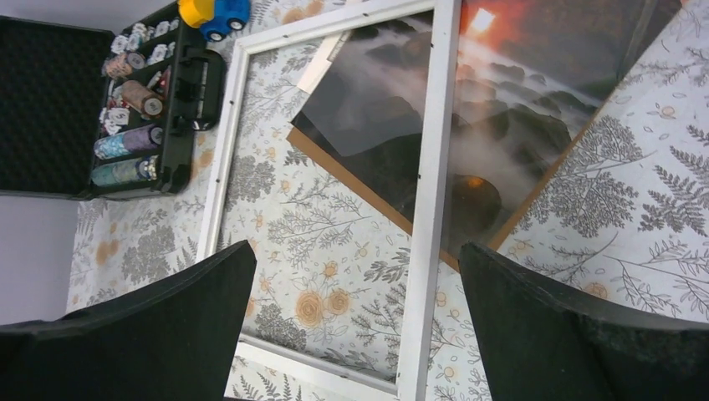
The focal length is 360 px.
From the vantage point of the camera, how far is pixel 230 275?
121mm

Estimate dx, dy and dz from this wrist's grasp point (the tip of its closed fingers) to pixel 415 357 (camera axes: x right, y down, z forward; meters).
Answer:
(0.054, 0.122, 0.182)

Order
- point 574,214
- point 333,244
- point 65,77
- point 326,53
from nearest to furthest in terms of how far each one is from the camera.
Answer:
point 574,214 → point 333,244 → point 326,53 → point 65,77

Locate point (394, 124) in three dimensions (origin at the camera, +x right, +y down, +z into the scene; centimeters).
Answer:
(4.1, -9.1, 41.1)

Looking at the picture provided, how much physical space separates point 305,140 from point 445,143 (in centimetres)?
19.4

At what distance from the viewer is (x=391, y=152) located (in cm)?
40.7

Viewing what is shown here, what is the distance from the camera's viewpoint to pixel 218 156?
0.526m

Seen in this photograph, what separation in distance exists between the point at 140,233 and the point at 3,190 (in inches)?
9.42

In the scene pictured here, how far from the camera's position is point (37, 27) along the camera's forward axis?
67.6 centimetres

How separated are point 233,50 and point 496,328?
565 millimetres

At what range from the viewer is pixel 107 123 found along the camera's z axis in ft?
2.090

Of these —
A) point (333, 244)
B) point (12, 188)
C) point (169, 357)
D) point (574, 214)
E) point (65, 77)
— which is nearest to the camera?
point (169, 357)

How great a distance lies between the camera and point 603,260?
29.5cm

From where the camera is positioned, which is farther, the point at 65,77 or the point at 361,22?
the point at 65,77

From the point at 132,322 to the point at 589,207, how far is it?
1.107 feet

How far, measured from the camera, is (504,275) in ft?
0.338

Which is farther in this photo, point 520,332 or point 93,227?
point 93,227

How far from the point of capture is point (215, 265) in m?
0.112

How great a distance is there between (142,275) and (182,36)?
1.328 feet

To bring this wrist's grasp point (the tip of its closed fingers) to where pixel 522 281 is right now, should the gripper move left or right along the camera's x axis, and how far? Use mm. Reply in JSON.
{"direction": "right", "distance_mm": 45}

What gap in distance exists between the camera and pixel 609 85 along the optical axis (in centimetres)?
31.1

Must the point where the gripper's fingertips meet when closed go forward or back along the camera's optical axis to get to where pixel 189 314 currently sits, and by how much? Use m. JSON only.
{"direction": "back", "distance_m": 0.056}

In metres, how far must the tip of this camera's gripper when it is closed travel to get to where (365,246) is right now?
0.259

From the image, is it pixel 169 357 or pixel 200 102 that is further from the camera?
pixel 200 102

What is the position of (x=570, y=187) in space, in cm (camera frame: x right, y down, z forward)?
(18.7, -1.5, 31.5)

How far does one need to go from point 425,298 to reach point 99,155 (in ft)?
2.036

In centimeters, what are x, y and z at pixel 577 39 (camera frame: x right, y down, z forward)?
(20.2, -15.2, 33.0)
